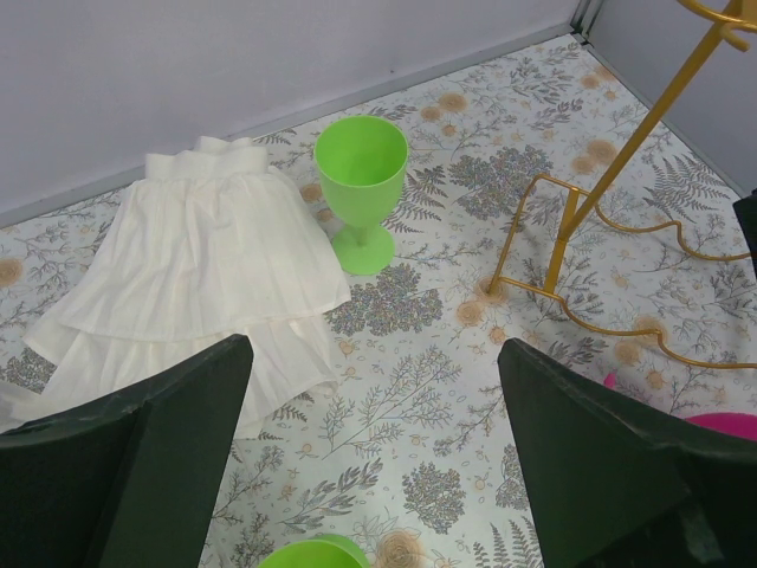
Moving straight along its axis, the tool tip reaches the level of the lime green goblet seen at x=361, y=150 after 30.8 cm.
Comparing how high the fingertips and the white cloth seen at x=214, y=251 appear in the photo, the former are lower.
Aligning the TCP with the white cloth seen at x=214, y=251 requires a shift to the left.
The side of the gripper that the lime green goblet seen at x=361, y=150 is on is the left.
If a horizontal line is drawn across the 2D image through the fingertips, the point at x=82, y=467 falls below it.
